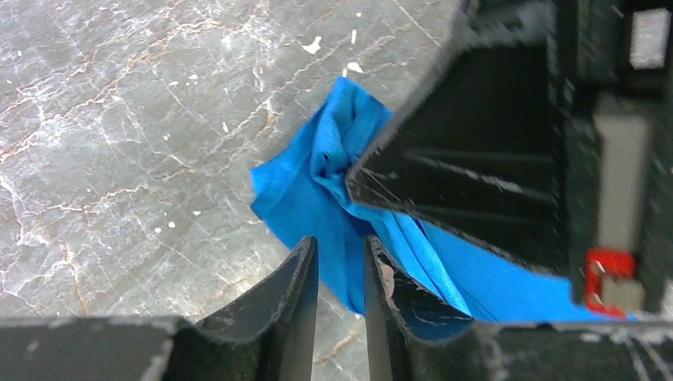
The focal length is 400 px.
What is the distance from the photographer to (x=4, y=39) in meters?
0.209

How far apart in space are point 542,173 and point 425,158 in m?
0.033

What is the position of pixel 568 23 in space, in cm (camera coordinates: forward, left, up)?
(6.5, -3.8, 2.8)

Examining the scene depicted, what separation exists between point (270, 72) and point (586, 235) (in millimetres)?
174

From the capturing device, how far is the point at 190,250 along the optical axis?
0.198m

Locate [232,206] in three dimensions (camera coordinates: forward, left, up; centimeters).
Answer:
(20.2, 5.3, -0.8)

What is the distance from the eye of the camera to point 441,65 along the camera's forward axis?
91 millimetres

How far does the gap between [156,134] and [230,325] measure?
0.160 metres

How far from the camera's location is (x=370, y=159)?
0.133 metres

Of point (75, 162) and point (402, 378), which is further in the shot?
point (75, 162)

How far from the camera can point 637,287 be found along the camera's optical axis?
76 millimetres

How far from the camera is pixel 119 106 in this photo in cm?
20.6

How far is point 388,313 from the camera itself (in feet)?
0.268

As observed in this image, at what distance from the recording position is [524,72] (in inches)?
3.27

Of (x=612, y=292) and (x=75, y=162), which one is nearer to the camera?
(x=612, y=292)

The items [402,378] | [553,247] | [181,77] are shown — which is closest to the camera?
[402,378]

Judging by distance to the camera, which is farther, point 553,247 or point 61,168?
point 61,168

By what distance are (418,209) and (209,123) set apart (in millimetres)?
126

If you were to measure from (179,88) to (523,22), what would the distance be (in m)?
0.180

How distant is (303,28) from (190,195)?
0.349 feet

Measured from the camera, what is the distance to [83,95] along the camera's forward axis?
0.678 feet

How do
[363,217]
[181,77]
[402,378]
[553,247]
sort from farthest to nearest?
[181,77] → [363,217] → [553,247] → [402,378]

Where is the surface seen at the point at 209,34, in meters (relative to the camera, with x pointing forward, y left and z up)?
(0.213, 0.067, 0.083)
